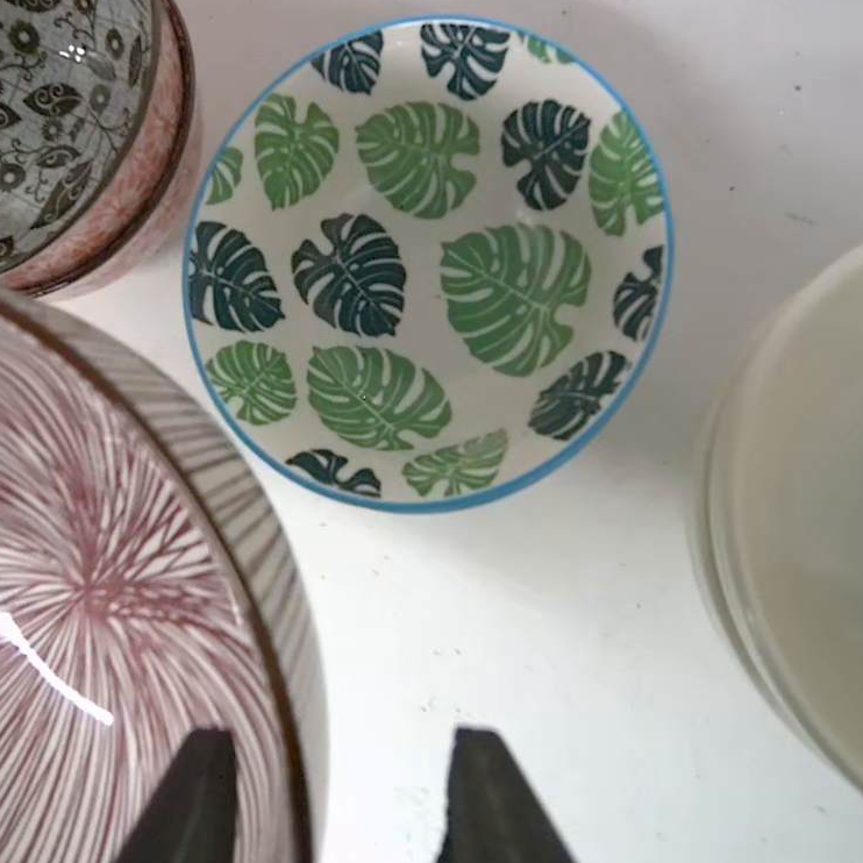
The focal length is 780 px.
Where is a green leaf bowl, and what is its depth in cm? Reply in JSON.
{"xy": [430, 230], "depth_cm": 24.4}
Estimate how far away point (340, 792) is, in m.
0.234
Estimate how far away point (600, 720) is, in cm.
22.3
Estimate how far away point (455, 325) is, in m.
0.235
